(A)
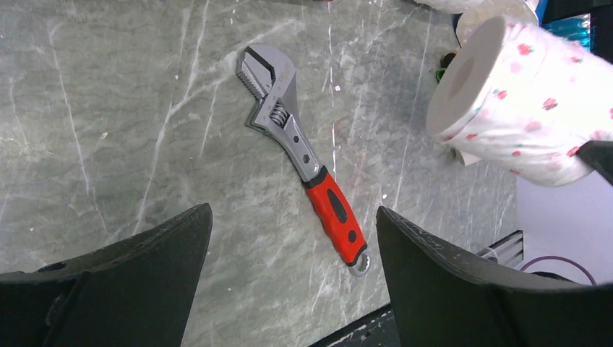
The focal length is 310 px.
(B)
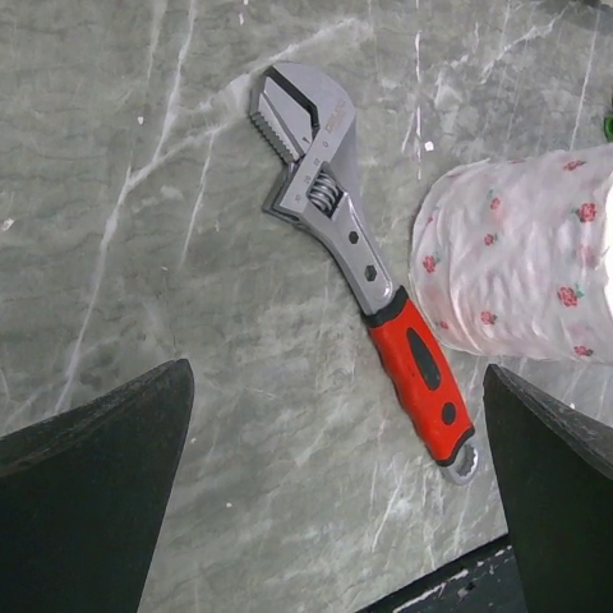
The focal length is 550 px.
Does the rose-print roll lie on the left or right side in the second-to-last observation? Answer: right
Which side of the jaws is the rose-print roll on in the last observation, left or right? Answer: right
